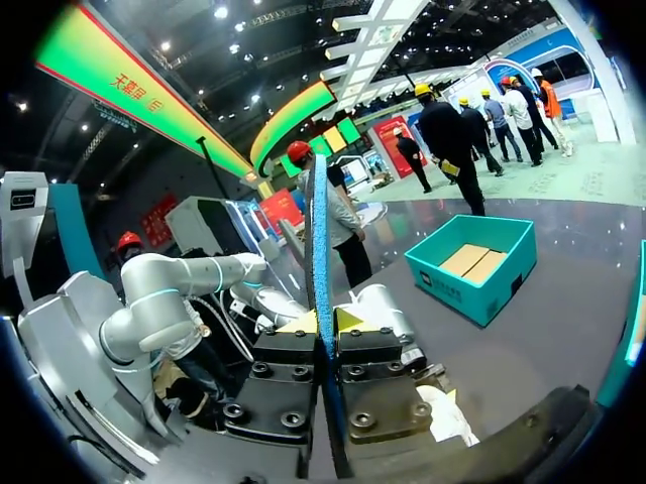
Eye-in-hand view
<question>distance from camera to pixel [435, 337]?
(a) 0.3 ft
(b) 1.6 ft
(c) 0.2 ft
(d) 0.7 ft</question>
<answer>(b) 1.6 ft</answer>
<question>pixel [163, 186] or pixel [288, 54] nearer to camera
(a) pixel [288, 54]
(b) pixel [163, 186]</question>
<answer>(a) pixel [288, 54]</answer>
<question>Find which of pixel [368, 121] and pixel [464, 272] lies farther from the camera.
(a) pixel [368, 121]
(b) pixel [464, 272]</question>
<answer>(a) pixel [368, 121]</answer>
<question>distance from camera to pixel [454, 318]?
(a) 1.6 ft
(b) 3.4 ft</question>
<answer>(a) 1.6 ft</answer>
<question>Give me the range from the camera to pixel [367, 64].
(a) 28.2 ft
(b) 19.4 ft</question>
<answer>(b) 19.4 ft</answer>
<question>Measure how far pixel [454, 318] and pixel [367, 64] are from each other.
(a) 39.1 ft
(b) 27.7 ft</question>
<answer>(b) 27.7 ft</answer>
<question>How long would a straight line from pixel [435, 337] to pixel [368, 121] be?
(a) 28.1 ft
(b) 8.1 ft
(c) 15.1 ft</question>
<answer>(a) 28.1 ft</answer>
